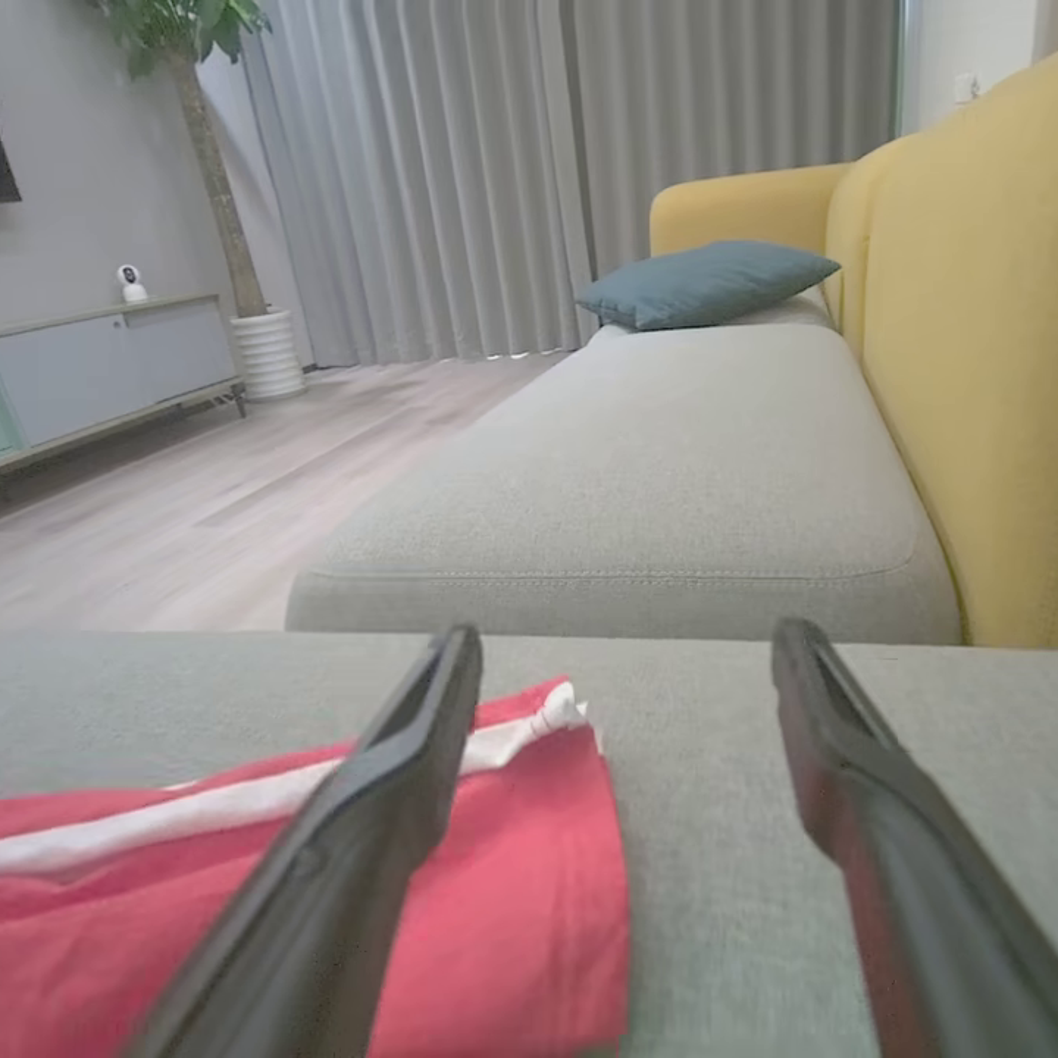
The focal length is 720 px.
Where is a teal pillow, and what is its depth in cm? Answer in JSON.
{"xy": [697, 288], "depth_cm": 153.2}
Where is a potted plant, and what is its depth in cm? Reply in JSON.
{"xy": [168, 46], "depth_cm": 275.0}
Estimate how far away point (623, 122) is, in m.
3.244
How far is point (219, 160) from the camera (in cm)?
302.2
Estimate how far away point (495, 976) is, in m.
0.175
